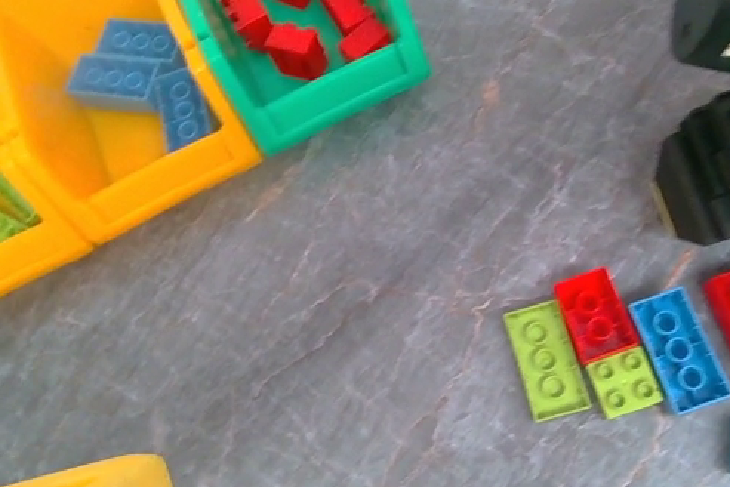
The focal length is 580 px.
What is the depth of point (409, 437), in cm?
33.9
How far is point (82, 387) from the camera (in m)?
0.370
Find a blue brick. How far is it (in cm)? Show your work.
Pixel: (693, 381)
Edges: (657, 295), (703, 404)
Span in pixels = √((703 − 657)² + (404 − 295)²) = 118 px
Real span ≈ 6.3 cm
Depth = focal length × real span / span in pixels = 580 × 6.3 / 118 = 31.0 cm
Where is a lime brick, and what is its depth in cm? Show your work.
Pixel: (550, 369)
Edges: (532, 307), (563, 415)
Span in pixels = √((563 − 532)² + (415 − 307)²) = 112 px
Real span ≈ 6.4 cm
Depth = focal length × real span / span in pixels = 580 × 6.4 / 112 = 33.1 cm
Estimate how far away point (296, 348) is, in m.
0.362
